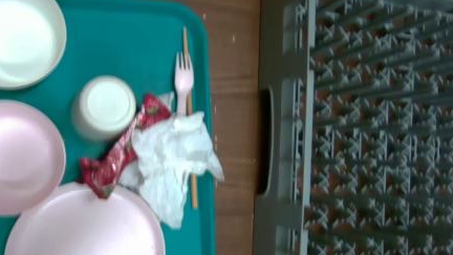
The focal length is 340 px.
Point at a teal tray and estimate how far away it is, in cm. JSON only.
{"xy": [125, 30], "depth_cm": 43.2}
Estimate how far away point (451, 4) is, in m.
0.526
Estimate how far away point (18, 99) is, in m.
0.398
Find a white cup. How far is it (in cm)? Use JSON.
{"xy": [104, 105], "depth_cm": 34.3}
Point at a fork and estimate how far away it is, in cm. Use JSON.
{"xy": [184, 61], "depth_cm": 44.9}
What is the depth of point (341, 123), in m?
0.515
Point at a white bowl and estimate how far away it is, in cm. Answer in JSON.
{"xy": [1, 18], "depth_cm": 38.5}
